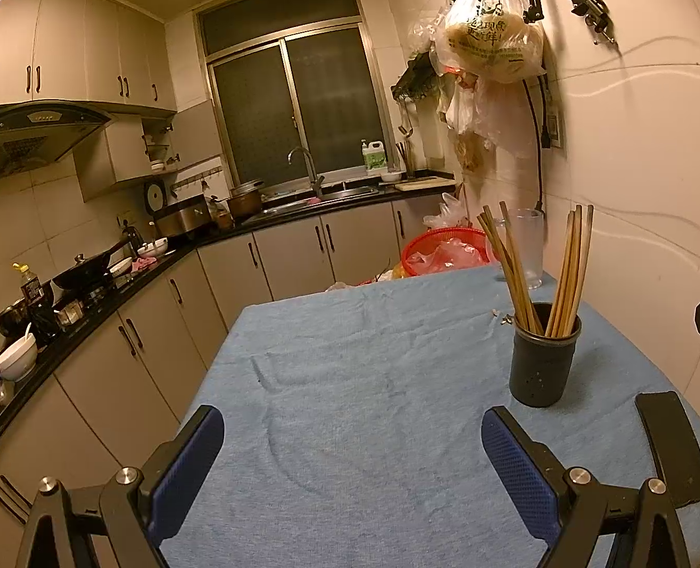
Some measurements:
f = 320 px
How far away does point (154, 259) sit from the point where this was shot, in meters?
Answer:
~1.386 m.
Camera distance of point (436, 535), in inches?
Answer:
~8.0 in.
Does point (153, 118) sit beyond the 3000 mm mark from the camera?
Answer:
No.
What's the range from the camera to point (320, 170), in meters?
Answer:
~2.122 m.
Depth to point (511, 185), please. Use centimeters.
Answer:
~92.0 cm.
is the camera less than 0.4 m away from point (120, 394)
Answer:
No.
